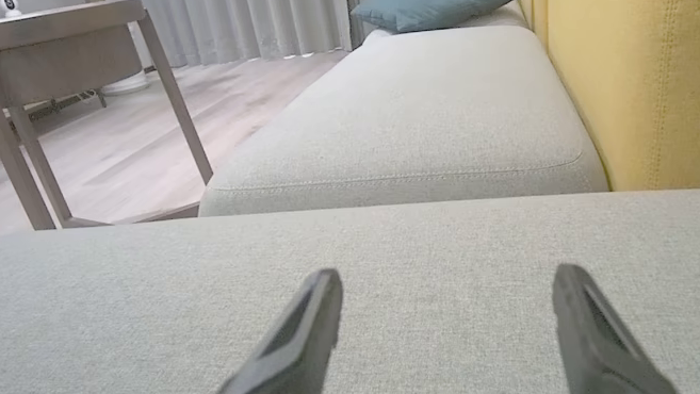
The camera depth at the surface at (668, 85) is 51.4 cm.
How much farther the surface at (143, 134) is than the surface at (637, 312) from the camera: 228.4 cm.
The camera is separated from the surface at (654, 253) by 33.6 cm.
